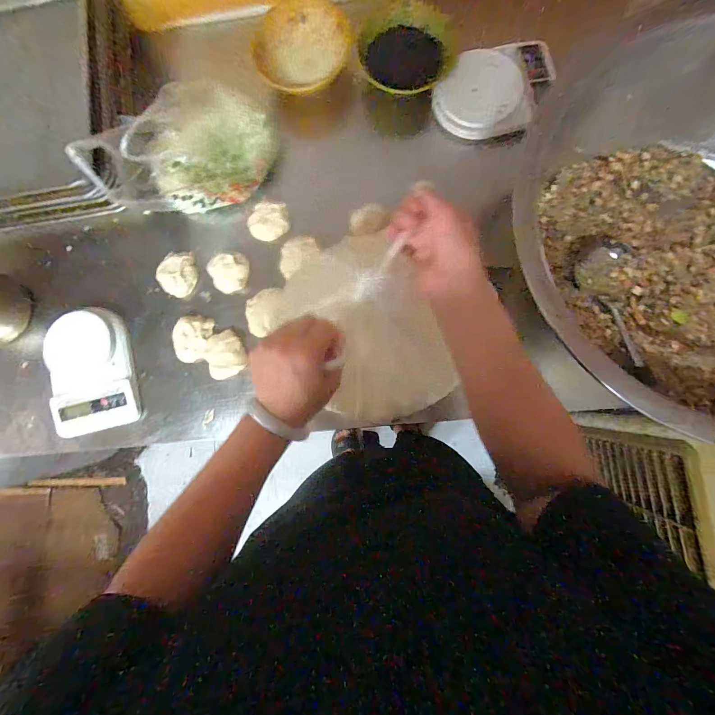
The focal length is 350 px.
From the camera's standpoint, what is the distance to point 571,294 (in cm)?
52.1

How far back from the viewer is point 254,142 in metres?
0.591

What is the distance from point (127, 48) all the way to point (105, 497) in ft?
4.571

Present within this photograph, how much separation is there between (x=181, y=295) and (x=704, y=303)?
32.18 inches

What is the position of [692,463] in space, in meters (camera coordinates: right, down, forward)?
(0.561, 0.177, 0.582)

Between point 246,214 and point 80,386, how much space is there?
0.407 meters

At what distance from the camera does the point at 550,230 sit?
0.564 meters

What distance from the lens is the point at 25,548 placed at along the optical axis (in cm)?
121.7

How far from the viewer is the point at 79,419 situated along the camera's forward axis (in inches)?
23.60

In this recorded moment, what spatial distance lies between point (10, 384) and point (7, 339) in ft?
0.266

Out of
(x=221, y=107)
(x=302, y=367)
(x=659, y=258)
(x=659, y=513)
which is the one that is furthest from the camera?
(x=659, y=513)

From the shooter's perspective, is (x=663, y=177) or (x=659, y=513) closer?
(x=663, y=177)

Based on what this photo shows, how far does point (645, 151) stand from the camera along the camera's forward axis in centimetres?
56.6

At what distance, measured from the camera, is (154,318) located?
61.5cm

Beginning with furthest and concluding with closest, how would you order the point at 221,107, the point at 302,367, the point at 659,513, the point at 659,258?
the point at 659,513 > the point at 221,107 > the point at 659,258 > the point at 302,367

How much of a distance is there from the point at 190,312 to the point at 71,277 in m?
0.230

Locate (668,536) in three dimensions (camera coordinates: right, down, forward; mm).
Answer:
(578, 332, 648)

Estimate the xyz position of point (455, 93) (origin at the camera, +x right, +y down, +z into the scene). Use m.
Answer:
(0.164, -0.440, 0.582)

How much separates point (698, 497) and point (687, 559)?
11.9 centimetres

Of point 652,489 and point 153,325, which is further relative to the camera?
point 652,489

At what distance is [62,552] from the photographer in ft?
4.183

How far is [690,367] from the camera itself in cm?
46.0

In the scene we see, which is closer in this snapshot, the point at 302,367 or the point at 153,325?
the point at 302,367
